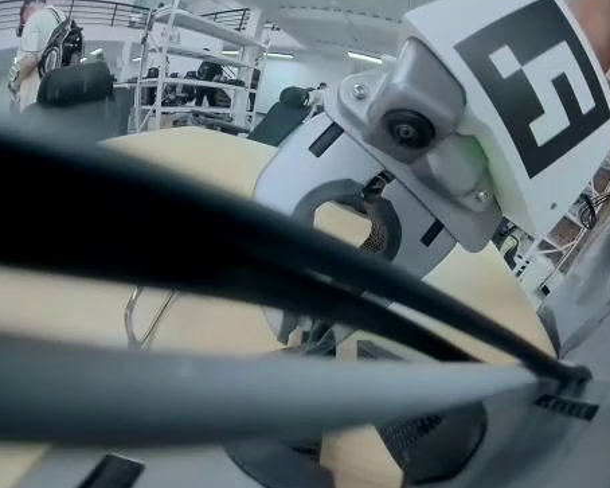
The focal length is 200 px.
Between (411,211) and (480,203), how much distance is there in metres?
0.039

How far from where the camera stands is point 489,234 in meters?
0.086

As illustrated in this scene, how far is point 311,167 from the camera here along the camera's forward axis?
0.101 m

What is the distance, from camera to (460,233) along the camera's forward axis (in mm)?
89

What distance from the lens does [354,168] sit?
0.315 feet

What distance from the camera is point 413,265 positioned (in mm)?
101

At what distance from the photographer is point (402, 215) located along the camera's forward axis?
9.5 cm

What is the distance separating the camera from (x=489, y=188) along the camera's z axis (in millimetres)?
79

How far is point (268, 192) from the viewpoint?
108 mm

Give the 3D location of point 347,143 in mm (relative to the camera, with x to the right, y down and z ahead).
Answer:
(20, -51, 94)

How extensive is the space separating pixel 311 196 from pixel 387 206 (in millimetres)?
40

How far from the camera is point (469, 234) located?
88mm

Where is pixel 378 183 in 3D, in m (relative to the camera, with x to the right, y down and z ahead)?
(0.037, -0.031, 0.096)

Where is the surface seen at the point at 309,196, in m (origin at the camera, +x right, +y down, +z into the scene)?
(0.002, -0.025, 0.105)
